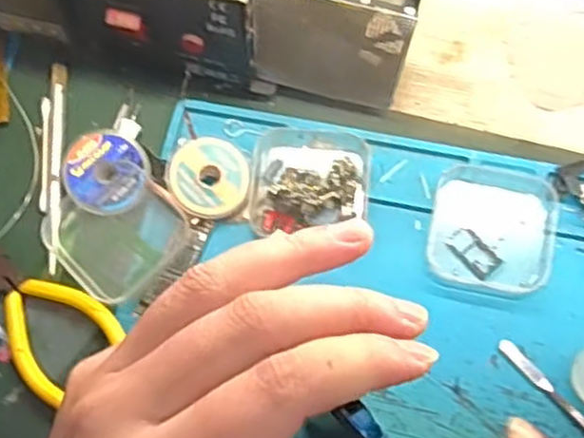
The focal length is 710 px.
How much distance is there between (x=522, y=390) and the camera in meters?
0.355

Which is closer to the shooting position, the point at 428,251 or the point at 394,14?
the point at 394,14

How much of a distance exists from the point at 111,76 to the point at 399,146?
17.5 cm

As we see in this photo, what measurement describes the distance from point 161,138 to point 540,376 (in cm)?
24.1

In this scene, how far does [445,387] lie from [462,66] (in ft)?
0.636

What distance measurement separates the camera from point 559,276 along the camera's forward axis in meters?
0.375

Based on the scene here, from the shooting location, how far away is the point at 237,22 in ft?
1.183

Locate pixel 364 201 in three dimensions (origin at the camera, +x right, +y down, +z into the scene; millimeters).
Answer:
(40, -9, 390)

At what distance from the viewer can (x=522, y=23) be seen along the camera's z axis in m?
0.441

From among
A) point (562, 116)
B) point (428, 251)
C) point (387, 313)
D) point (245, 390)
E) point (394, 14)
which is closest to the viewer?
point (245, 390)

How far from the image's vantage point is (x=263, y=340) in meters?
0.187

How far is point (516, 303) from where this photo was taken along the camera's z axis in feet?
1.219

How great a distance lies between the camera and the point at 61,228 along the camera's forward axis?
1.270ft

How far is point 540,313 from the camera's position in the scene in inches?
14.55

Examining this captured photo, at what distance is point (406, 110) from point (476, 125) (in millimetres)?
41

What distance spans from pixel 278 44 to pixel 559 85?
0.567ft

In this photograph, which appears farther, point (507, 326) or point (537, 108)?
point (537, 108)

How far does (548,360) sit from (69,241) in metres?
0.259

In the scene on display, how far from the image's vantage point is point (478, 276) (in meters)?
0.377

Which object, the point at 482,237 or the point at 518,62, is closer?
the point at 482,237

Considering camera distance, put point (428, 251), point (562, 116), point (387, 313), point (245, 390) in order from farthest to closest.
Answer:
1. point (562, 116)
2. point (428, 251)
3. point (387, 313)
4. point (245, 390)

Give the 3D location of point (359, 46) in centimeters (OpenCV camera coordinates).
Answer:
(3.5, -9.0, 37.7)

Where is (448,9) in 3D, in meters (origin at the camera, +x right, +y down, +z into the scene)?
(0.097, -0.129, 0.448)
